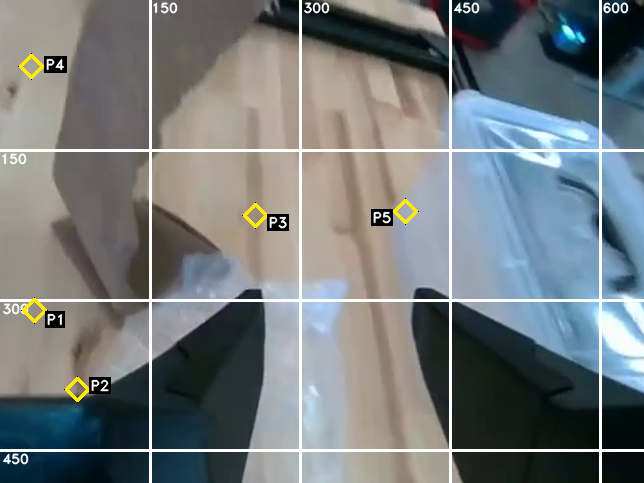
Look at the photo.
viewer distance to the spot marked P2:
29.1 centimeters
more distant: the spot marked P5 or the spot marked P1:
The spot marked P5
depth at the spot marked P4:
40.5 centimeters
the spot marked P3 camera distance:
42.2 centimeters
